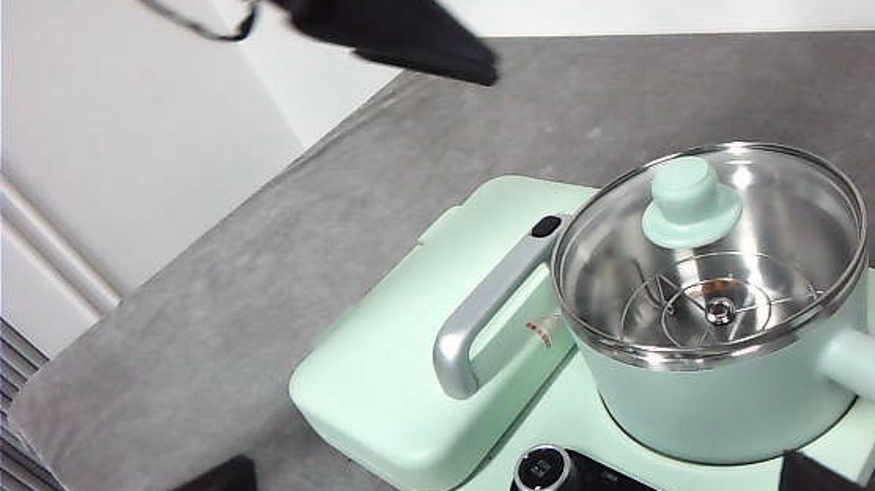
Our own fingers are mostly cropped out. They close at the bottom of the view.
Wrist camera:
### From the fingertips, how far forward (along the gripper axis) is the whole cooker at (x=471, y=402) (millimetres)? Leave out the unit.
268

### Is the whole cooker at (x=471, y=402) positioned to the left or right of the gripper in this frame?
left

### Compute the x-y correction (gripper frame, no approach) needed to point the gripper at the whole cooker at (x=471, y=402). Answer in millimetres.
left: 27 / down: 133

